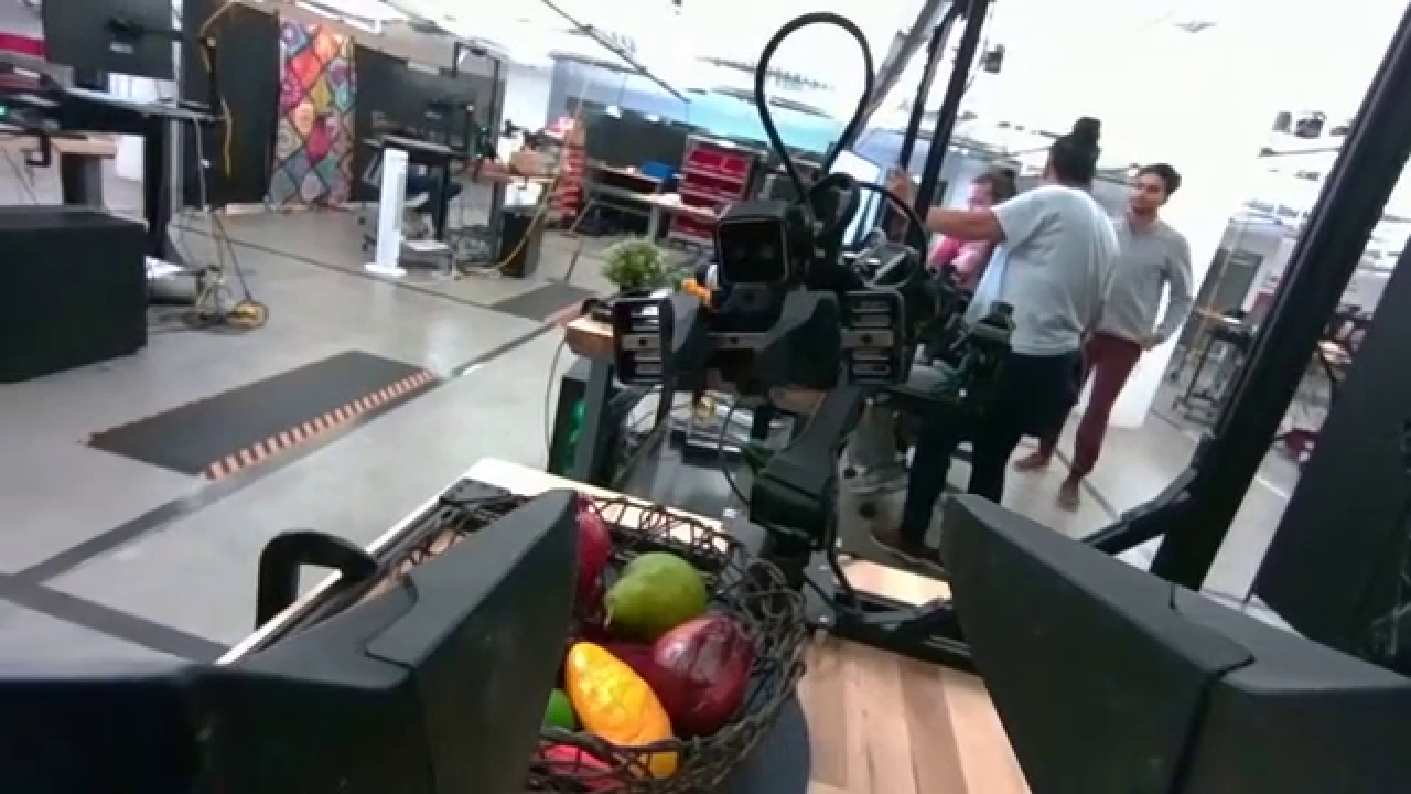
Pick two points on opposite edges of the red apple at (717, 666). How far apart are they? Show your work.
True size ≈ 7.7 cm
Edges: (660, 697), (752, 649)
Size in the image = √((752 − 660)² + (697 − 649)²) = 104 px
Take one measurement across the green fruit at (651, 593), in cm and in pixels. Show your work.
True size ≈ 8.1 cm
Edges: (608, 616), (697, 571)
Size in the image = √((697 − 608)² + (616 − 571)²) = 100 px
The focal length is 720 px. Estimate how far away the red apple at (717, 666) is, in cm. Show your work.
Depth = focal length × true size / size in the image = 720 × 7.7 / 104 = 53.3 cm
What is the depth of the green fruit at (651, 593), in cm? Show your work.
Depth = focal length × true size / size in the image = 720 × 8.1 / 100 = 58.3 cm
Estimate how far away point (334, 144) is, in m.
5.589
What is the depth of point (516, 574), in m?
0.078
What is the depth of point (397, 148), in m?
5.173
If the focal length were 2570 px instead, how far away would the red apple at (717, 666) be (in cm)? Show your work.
Depth = focal length × true size / size in the image = 2570 × 7.7 / 104 = 190.3 cm
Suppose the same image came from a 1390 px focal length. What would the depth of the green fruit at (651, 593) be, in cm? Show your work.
Depth = focal length × true size / size in the image = 1390 × 8.1 / 100 = 112.6 cm
